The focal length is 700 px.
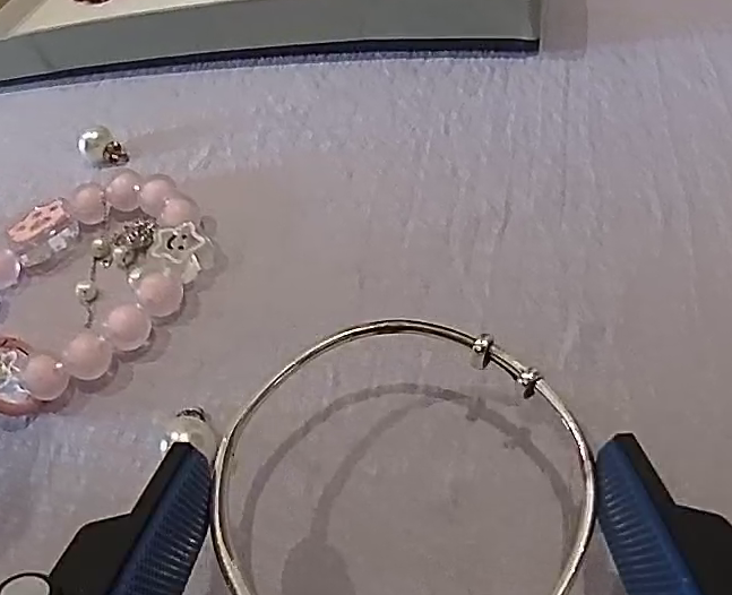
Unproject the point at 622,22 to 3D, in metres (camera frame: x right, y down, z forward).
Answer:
(0.099, -0.107, 0.244)

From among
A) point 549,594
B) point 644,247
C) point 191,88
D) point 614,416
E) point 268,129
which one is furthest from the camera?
point 191,88

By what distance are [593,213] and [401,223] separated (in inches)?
2.11

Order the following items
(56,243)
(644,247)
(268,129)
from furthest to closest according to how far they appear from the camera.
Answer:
(268,129) > (56,243) > (644,247)

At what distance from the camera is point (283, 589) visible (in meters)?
0.135

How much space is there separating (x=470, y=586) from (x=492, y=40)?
18.8 cm

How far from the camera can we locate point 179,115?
9.81 inches

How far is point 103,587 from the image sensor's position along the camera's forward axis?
0.242ft

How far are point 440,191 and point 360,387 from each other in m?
0.067

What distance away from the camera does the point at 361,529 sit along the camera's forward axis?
140mm

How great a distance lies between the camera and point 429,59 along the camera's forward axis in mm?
244

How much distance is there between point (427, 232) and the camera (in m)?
0.190

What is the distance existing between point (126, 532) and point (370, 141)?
0.523 feet

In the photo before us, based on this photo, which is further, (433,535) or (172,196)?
(172,196)

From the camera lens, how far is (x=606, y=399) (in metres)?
0.148

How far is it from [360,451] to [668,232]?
0.100 m

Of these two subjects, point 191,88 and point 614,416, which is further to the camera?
point 191,88

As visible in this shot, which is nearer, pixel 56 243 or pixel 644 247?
pixel 644 247

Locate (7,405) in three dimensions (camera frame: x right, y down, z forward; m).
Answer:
(-0.096, 0.029, 0.167)

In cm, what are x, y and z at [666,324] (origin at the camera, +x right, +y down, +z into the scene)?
(7.2, 0.7, 15.8)

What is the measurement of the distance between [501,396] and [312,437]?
0.143ft

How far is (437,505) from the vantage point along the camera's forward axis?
0.141 metres

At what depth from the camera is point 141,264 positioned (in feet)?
0.655
